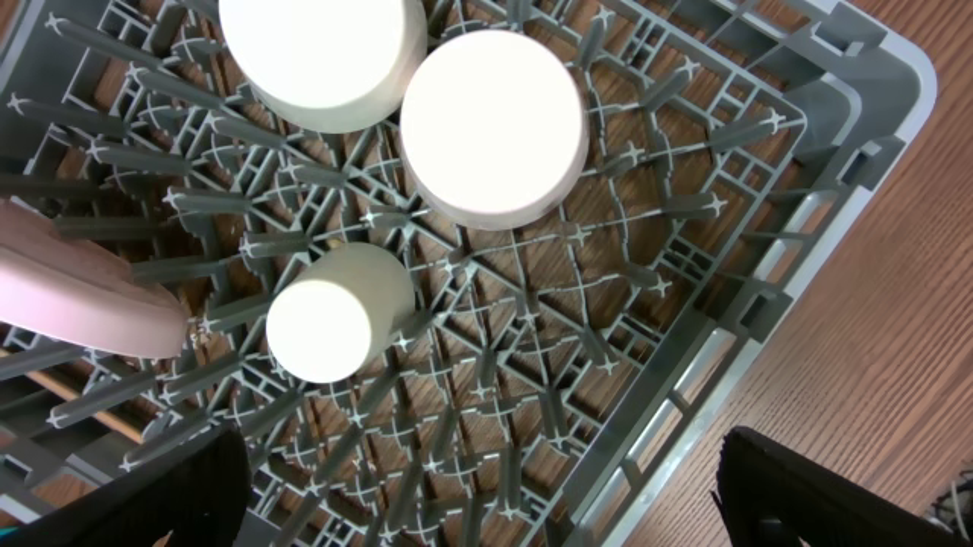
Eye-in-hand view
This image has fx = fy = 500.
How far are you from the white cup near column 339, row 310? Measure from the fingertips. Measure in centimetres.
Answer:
About 18 cm
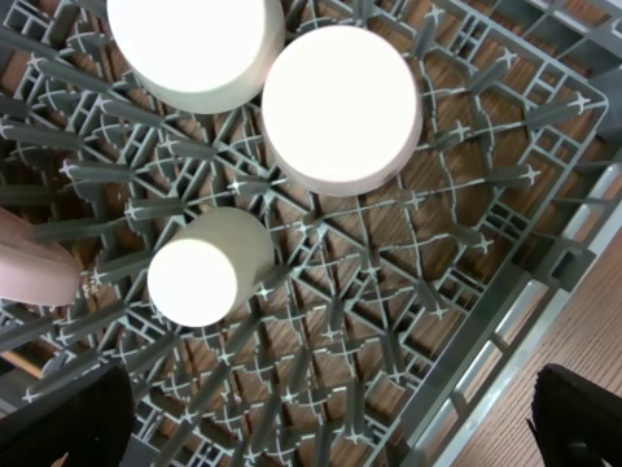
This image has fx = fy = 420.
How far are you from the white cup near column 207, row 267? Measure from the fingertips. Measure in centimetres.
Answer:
About 18 cm
